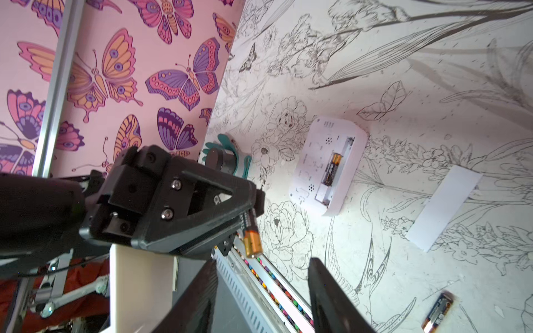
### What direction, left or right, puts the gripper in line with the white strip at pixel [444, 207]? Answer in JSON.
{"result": "right"}

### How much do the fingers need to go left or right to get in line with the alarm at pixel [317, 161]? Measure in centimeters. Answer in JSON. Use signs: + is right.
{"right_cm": 8.2}

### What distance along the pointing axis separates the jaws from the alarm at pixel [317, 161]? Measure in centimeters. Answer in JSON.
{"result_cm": 19.5}

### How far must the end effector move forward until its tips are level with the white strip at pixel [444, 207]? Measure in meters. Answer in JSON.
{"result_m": 0.106}

